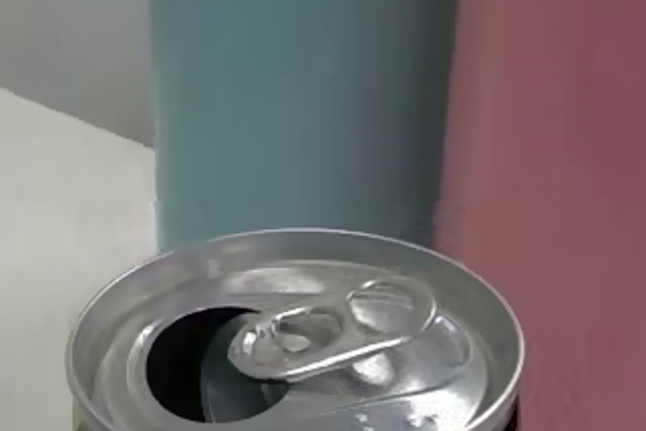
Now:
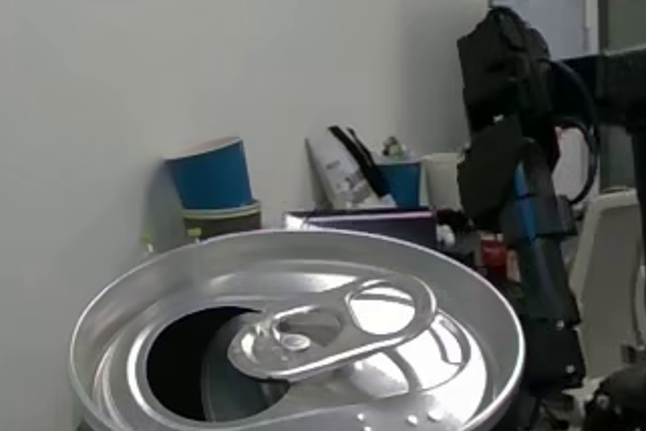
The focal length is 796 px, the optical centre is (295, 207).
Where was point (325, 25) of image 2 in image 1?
out of view
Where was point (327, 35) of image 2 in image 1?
out of view
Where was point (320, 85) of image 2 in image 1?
out of view
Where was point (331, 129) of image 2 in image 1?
out of view
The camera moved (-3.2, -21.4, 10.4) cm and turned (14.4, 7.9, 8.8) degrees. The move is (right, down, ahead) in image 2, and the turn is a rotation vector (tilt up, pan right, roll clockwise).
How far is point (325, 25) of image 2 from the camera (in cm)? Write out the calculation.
In image 1: out of view, so can't triangulate
Depth ≈ 260.8 cm
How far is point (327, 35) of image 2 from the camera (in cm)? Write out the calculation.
In image 1: out of view, so can't triangulate
Depth ≈ 262.3 cm
